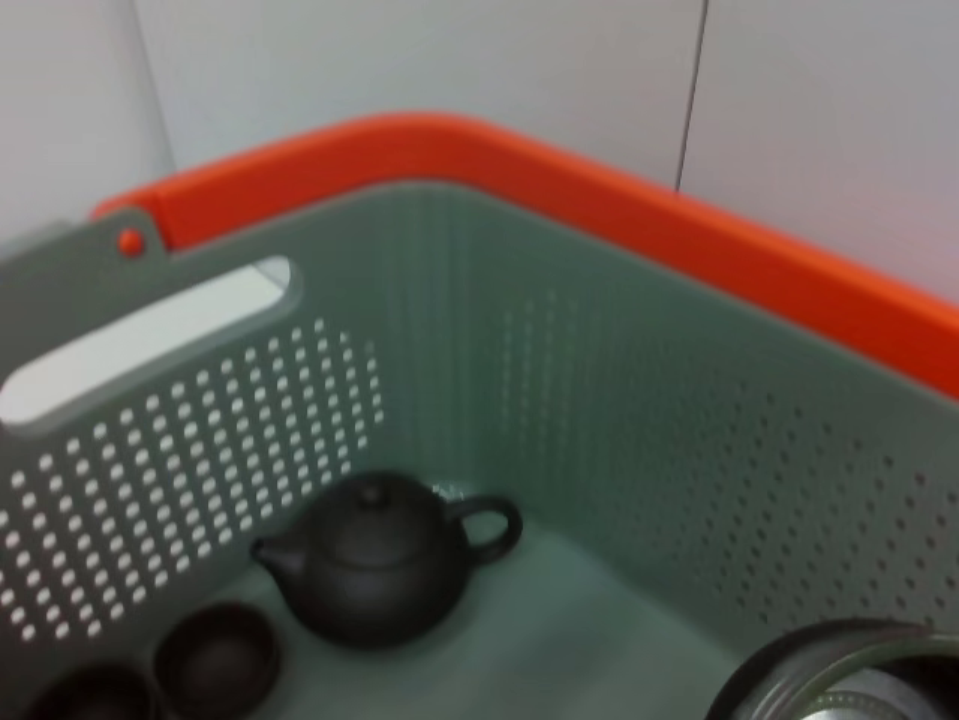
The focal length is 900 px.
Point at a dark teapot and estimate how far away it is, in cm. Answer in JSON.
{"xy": [376, 576], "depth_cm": 36.5}
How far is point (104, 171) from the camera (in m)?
0.63
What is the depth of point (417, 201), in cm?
35.9
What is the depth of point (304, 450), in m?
0.40
